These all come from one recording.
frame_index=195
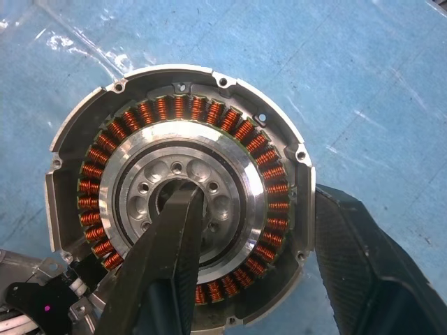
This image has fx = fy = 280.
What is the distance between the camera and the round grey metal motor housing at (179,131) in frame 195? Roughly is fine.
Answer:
About 99 millimetres
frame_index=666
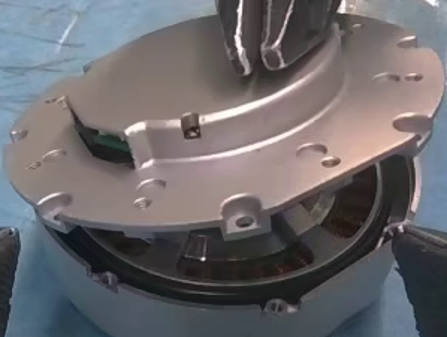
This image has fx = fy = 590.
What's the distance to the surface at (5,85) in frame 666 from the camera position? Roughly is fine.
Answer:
About 216 millimetres
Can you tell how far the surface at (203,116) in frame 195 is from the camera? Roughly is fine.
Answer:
About 99 millimetres
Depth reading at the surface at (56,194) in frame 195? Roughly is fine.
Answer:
About 97 millimetres
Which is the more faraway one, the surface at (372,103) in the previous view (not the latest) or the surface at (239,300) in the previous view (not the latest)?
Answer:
The surface at (372,103) in the previous view (not the latest)
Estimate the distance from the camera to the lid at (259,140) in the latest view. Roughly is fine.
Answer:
About 110 millimetres
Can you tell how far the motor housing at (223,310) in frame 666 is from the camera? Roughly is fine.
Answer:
About 113 millimetres
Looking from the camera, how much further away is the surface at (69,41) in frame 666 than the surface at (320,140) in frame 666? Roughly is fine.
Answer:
About 129 millimetres
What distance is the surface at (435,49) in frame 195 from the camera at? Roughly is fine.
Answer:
About 137 millimetres
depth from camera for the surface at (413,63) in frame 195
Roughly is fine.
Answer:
About 137 millimetres
